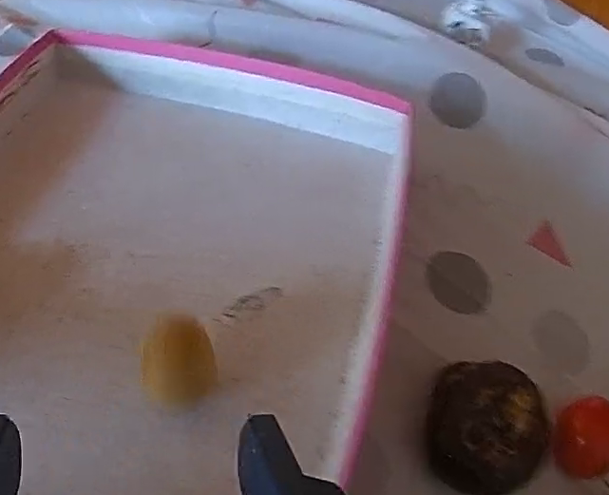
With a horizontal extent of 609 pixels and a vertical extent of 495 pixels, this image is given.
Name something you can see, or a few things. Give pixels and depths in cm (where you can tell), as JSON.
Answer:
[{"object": "dark round fruit", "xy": [488, 429], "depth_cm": 17.5}, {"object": "tomato", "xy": [590, 434], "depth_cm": 18.7}, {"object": "small yellow fruit", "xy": [180, 361], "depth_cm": 17.2}, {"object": "pink-rimmed tray", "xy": [379, 276]}]

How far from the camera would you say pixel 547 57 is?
38.6cm

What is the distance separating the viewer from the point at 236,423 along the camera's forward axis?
0.18 meters

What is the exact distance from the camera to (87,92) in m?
0.28

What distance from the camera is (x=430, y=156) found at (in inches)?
11.25

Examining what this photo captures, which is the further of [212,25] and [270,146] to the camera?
[212,25]

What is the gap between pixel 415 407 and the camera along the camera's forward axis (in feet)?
0.66

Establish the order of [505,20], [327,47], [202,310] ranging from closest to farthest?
[202,310] < [327,47] < [505,20]

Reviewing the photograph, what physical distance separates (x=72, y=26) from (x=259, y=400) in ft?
0.87

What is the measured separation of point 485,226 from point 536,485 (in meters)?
0.12

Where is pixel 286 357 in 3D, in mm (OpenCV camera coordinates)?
(-6, 38, 199)

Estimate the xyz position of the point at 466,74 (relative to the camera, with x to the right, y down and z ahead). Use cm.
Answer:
(9.2, -9.2, 30.2)

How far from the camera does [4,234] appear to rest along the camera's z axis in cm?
21.2

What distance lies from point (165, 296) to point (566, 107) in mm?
243

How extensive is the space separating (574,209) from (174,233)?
206 millimetres

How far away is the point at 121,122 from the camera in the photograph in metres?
0.26

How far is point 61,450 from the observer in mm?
162

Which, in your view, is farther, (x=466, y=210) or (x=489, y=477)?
(x=466, y=210)
